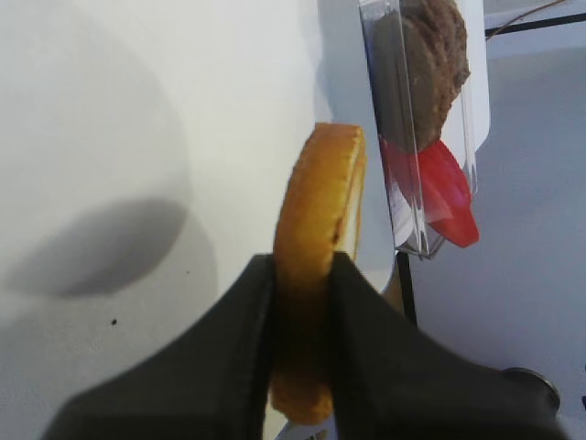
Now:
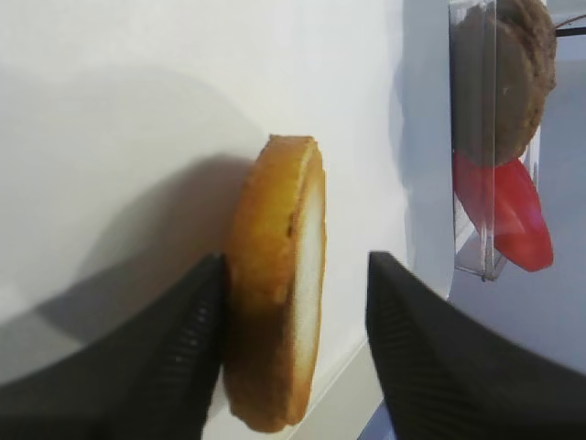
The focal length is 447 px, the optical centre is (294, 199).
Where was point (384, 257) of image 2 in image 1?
on the gripper
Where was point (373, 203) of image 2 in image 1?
hidden
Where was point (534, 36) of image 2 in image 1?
[436, 29]
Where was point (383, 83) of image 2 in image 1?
[304, 80]
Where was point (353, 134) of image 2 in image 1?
[277, 128]
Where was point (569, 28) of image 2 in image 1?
[522, 21]
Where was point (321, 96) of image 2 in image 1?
[238, 94]
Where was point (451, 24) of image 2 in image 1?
[365, 22]
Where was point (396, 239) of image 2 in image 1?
hidden
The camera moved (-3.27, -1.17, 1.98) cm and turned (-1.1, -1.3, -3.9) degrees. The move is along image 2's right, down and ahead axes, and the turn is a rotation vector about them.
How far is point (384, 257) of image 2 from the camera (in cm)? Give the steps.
Match in image 1: it moves with the camera, so can't triangulate
Estimated depth ≈ 11.8 cm
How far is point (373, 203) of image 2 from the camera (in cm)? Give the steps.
Match in image 1: hidden, so can't triangulate
Estimated depth ≈ 26.4 cm
